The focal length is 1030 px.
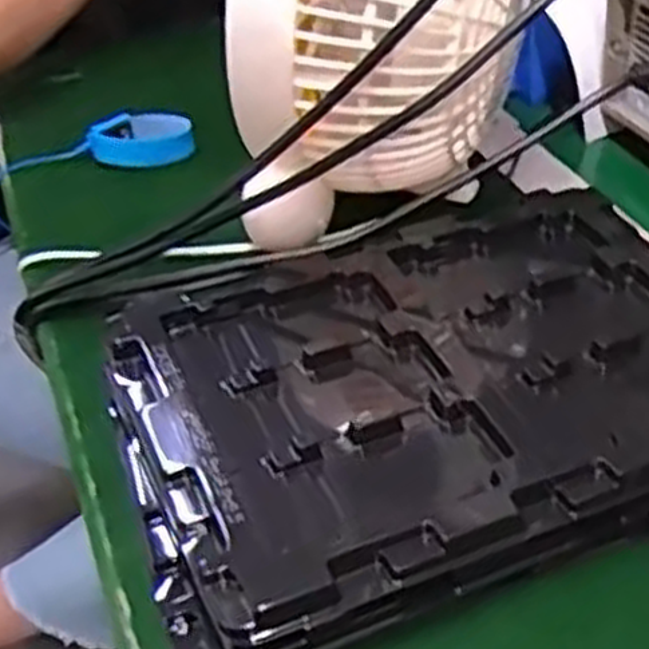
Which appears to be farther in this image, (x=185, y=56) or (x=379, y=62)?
(x=185, y=56)

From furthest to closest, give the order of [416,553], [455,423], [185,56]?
[185,56] → [455,423] → [416,553]

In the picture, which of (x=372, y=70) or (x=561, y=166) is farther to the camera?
(x=561, y=166)

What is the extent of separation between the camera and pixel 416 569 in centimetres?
37.3

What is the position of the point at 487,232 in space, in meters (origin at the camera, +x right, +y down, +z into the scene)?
(0.089, -0.050, 0.562)

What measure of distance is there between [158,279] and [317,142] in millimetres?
115

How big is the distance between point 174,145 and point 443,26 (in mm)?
266

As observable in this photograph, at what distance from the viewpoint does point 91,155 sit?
74.0 centimetres

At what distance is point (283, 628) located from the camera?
359 mm

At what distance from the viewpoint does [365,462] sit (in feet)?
1.414

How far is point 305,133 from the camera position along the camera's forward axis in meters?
0.537

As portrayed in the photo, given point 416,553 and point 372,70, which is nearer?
point 416,553

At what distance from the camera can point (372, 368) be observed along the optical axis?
1.598 feet

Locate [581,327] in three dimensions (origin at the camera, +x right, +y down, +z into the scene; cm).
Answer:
(13.1, 0.1, 51.5)

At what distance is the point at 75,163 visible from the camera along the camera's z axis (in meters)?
0.747

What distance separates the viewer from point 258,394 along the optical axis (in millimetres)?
478

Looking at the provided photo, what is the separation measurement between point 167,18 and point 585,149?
477 millimetres

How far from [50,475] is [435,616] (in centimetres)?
128.6

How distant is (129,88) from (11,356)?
0.291m

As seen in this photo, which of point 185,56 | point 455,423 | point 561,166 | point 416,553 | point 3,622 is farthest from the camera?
point 3,622

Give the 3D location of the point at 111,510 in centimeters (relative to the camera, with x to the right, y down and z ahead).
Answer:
(-9.0, 8.0, 44.6)

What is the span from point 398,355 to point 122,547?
0.503 ft

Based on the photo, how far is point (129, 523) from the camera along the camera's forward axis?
43.5 cm
